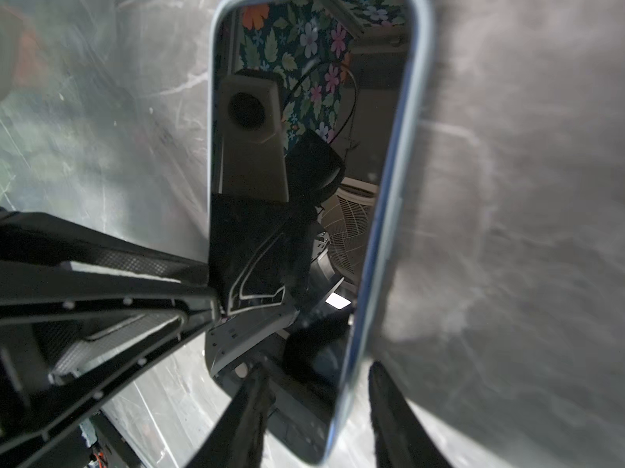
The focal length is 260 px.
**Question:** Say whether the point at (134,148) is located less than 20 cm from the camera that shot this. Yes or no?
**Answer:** yes

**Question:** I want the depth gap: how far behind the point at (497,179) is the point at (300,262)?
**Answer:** 3.9 cm

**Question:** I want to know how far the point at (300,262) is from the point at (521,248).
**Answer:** 7.0 cm

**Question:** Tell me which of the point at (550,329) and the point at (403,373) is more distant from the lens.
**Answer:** the point at (403,373)

